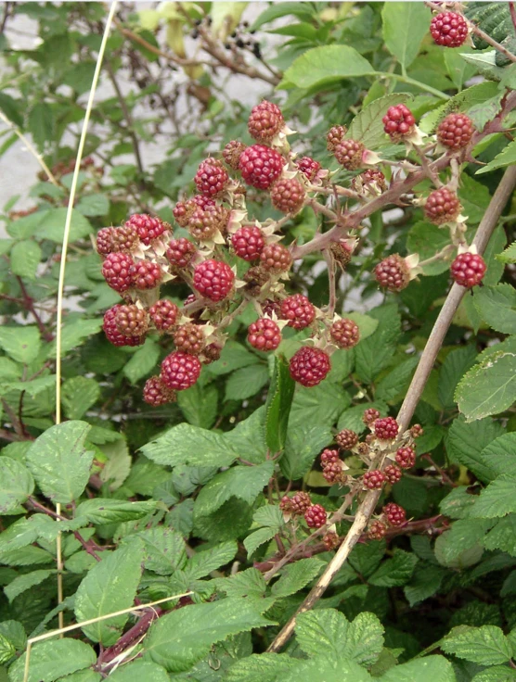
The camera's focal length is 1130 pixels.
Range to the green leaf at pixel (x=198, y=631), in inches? 16.0 in
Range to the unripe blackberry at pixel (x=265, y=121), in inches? 17.0 in
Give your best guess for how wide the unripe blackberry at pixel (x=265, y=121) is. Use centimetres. 1.3 cm
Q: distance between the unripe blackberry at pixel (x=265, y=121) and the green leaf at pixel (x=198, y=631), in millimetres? 191 mm
